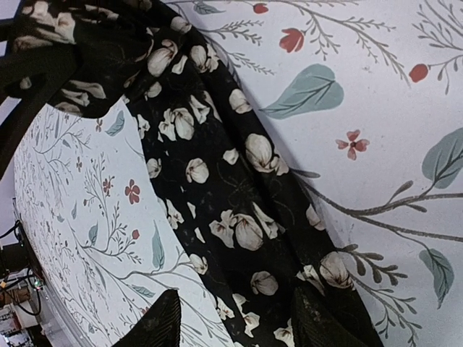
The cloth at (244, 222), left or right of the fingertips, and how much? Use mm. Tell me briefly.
Should be 4mm to the right.
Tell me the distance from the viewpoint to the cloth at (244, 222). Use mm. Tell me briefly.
Roughly 100mm.
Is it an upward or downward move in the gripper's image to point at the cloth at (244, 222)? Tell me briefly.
Should be up.
